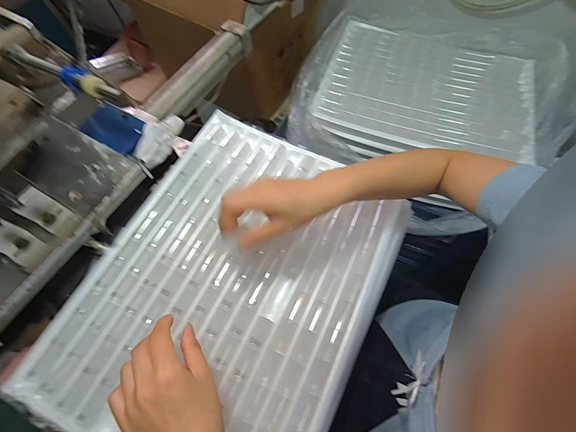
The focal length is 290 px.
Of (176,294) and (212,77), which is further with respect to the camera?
(212,77)

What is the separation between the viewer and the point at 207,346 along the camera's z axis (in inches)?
13.68

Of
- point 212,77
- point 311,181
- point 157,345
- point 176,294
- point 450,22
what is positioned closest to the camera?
point 157,345

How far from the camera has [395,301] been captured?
50.7 cm

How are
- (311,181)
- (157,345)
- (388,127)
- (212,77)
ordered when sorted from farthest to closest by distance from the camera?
(388,127) > (212,77) > (311,181) > (157,345)

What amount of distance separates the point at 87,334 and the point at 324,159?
402 mm

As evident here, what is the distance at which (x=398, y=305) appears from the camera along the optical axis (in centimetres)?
48.5

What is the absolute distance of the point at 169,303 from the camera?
0.374 metres

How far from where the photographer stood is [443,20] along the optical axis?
0.729 metres

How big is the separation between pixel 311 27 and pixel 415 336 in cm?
90.2

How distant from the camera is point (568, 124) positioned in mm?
641

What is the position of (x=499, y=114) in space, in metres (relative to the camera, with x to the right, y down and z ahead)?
(0.453, -0.217, 0.628)

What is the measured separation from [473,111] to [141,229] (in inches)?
27.25

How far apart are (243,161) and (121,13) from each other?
119.2 cm

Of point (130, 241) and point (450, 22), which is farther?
point (450, 22)

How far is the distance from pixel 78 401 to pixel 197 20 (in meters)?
0.820

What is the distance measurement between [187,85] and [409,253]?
840mm

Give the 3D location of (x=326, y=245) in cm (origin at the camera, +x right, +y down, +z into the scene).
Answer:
(5.3, 4.0, 40.3)

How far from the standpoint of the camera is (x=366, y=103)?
2.116 feet

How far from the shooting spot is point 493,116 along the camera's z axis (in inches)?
24.68

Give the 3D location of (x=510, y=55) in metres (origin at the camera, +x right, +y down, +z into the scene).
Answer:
(0.526, -0.380, 0.693)

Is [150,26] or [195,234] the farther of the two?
[150,26]

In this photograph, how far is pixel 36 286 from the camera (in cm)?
33.7
